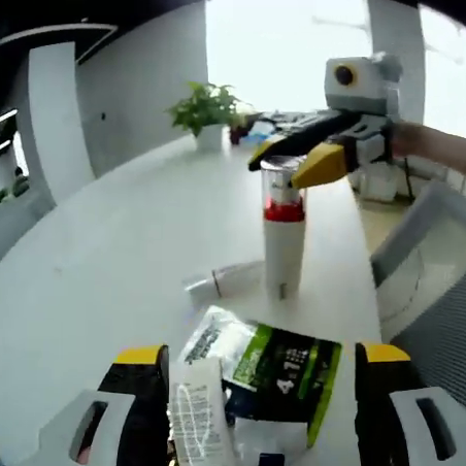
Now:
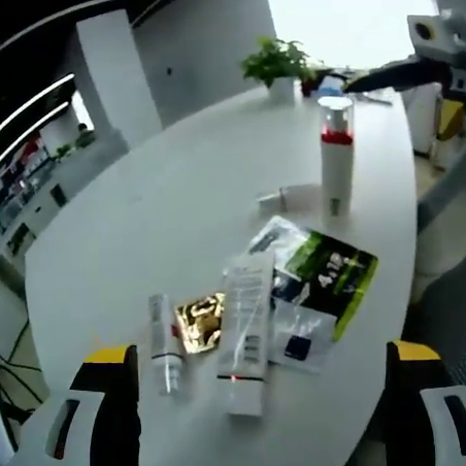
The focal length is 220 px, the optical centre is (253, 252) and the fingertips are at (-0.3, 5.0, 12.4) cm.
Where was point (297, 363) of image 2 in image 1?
out of view
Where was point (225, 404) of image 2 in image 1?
out of view
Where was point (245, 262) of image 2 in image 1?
[184, 375]
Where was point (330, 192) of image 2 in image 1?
[277, 275]
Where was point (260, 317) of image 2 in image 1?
[218, 444]
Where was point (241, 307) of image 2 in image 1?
[192, 435]
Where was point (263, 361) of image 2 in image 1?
out of view
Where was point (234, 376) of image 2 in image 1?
out of view
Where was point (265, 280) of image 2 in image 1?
[213, 399]
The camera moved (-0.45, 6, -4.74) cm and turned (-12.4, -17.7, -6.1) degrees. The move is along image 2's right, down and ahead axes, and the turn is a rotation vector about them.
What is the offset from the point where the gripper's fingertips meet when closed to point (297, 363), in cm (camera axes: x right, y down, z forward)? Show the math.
Match in image 1: out of view, so can't triangulate
Estimated depth: about 18.7 cm
Right of the camera: about 4.1 cm
Down from the camera: about 10.5 cm
Offset = (right, down, depth) - fingertips = (4.1, 10.5, 18.7) - (-0.3, 5.0, 12.4) = (4.4, 5.5, 6.3) cm
Would the fingertips close on that exact spot? no
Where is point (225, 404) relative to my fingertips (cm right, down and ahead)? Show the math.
Match in image 1: out of view, so can't triangulate
Estimated depth: about 15.1 cm
Right of the camera: about -2.4 cm
Down from the camera: about 12.7 cm
Offset = (right, down, depth) - fingertips = (-2.4, 12.7, 15.1) - (-0.3, 5.0, 12.4) = (-2.1, 7.7, 2.7) cm
Would the fingertips close on that exact spot? no
